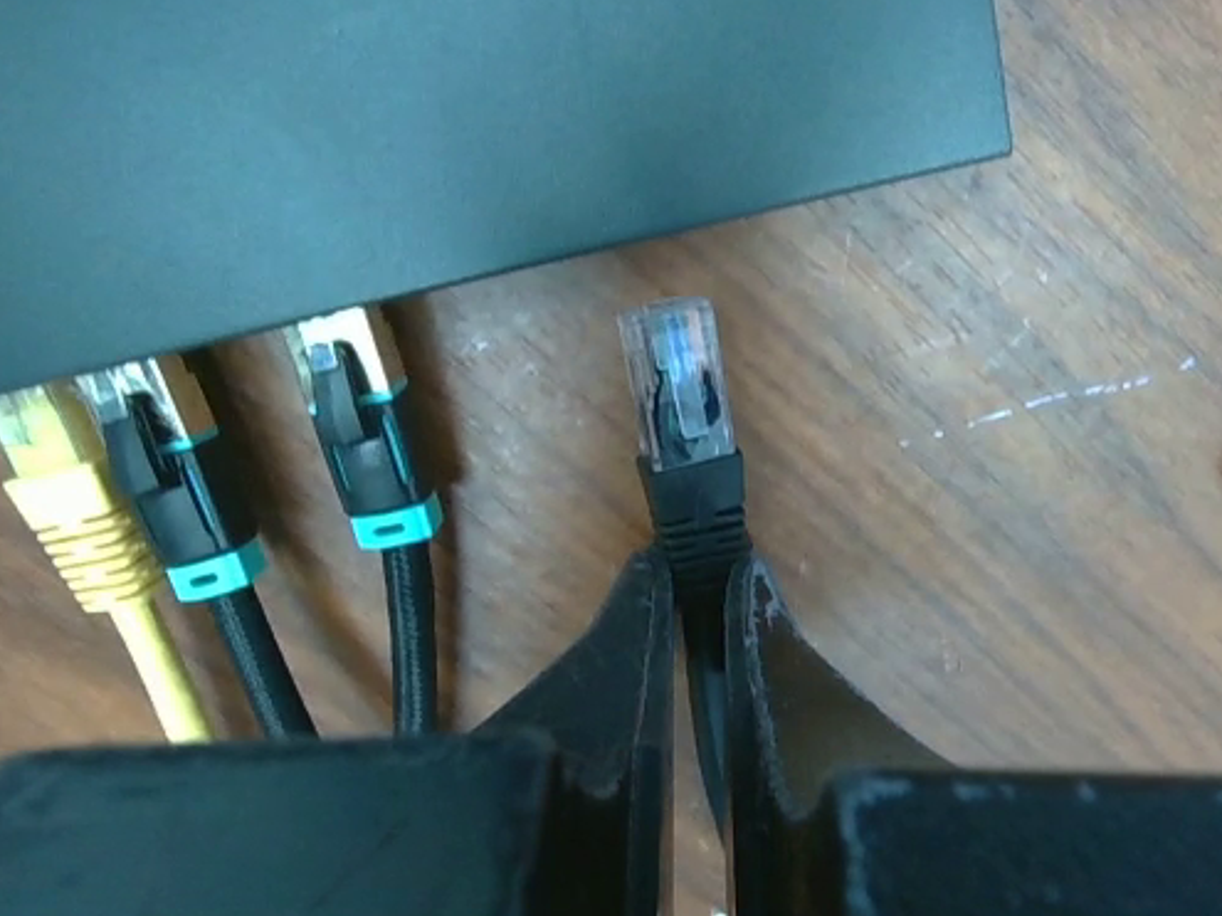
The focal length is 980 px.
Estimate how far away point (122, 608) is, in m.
0.138
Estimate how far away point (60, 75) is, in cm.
10.7
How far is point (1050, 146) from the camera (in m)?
0.132
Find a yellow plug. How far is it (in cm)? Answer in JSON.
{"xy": [60, 490], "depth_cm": 13.1}
